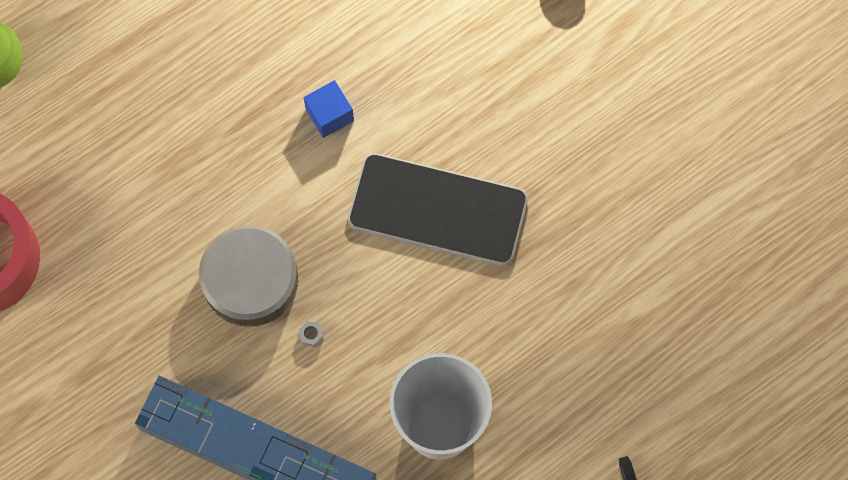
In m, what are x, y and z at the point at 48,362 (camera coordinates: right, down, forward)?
(-0.328, 0.107, 1.696)

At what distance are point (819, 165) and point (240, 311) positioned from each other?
53.5 centimetres

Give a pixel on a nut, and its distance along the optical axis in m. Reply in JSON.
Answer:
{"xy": [305, 329], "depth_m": 1.697}

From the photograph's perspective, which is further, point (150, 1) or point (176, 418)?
point (150, 1)

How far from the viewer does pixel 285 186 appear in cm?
174.0

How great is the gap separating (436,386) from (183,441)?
8.65 inches

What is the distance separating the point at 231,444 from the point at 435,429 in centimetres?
17.7

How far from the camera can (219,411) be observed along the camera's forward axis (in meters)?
1.647

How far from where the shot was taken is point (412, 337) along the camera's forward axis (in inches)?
67.02

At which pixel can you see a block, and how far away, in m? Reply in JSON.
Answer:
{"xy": [328, 109], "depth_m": 1.726}

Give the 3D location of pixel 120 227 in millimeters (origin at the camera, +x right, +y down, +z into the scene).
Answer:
(-270, -11, 1730)

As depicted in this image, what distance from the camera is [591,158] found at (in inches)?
68.81

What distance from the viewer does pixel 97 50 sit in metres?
1.776

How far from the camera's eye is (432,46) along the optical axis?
1777mm

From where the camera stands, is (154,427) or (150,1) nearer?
(154,427)

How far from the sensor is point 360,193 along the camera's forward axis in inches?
68.11

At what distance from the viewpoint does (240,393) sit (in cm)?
168.9

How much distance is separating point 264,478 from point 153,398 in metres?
0.118
